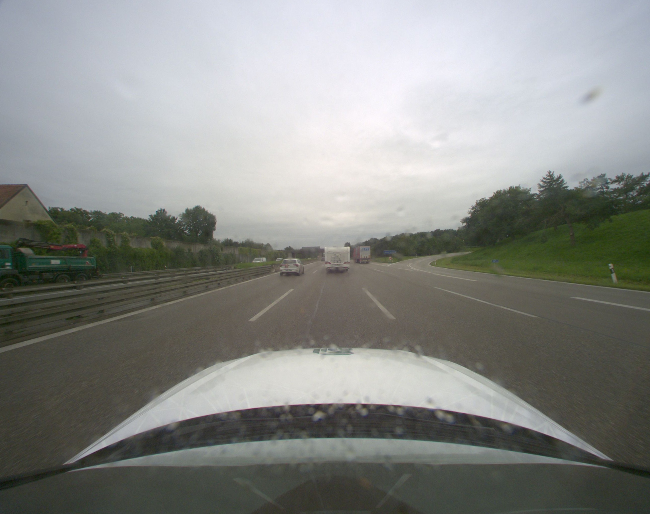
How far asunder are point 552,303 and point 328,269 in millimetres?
16711

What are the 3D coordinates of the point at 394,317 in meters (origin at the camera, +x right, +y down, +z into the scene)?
(1.65, 1.55, 6.22)

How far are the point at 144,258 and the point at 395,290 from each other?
4403 centimetres

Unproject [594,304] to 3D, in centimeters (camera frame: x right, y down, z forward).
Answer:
(802, 145, 737)

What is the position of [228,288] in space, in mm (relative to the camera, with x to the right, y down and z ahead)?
(-5087, 1656, 12272)

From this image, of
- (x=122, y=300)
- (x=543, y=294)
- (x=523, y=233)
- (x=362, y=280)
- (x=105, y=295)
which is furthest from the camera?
(x=523, y=233)

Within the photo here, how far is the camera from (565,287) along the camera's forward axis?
11088mm

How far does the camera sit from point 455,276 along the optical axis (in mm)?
17865

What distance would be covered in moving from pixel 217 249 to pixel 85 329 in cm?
6564

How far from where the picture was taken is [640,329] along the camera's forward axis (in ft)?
15.9

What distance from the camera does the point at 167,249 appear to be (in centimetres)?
4665

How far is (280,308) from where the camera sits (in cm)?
738

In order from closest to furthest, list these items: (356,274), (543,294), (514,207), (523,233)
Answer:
(543,294) → (356,274) → (523,233) → (514,207)

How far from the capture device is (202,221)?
66.5 meters

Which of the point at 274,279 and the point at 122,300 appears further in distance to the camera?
the point at 274,279

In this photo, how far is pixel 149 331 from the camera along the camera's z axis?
5.13 m

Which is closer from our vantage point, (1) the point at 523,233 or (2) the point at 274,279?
(2) the point at 274,279

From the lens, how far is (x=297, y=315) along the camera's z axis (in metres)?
6.30

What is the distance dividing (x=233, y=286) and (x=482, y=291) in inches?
476

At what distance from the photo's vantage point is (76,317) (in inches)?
253

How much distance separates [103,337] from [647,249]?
3319cm

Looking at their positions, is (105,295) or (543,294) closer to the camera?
(105,295)

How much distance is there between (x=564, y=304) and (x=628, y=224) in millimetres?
30584
